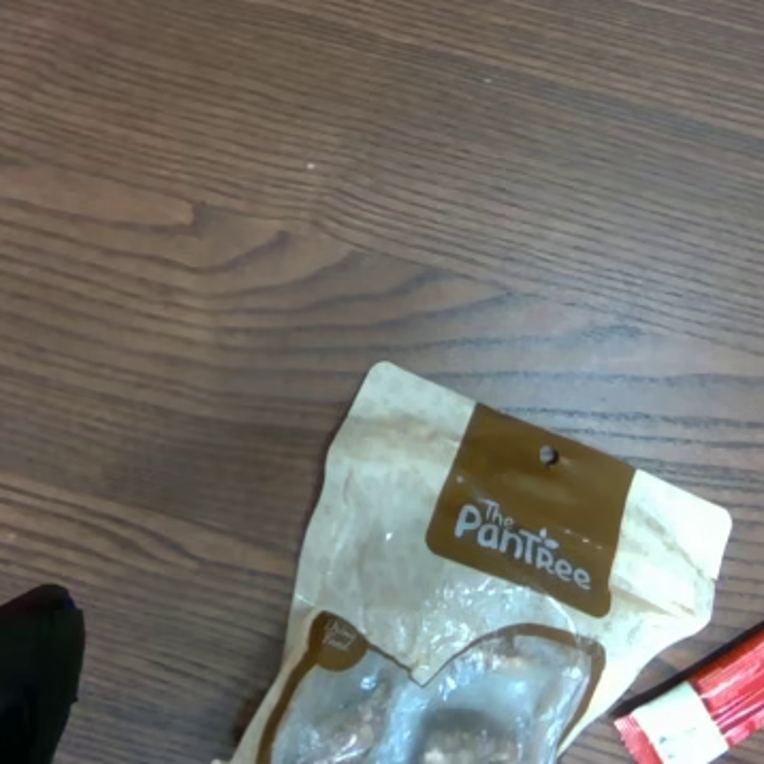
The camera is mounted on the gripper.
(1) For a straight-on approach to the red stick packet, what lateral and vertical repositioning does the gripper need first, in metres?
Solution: Along its own axes, the gripper should go toward the red stick packet by 0.118 m right and 0.151 m down.
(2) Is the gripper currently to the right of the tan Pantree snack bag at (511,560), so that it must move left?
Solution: No.
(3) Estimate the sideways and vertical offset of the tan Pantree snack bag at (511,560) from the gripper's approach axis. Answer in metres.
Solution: Aligning the claw with the tan Pantree snack bag at (511,560) in the end effector's frame takes 0.026 m right and 0.093 m down.
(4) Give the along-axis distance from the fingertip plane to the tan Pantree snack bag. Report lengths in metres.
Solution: Along the gripper's pointing direction, the tan Pantree snack bag lies ahead of the fingertips by 0.123 m.
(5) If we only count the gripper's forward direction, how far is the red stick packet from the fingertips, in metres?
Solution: Counting only the direction the gripper points, the red stick packet is ahead of the jaw tips by 0.117 m.
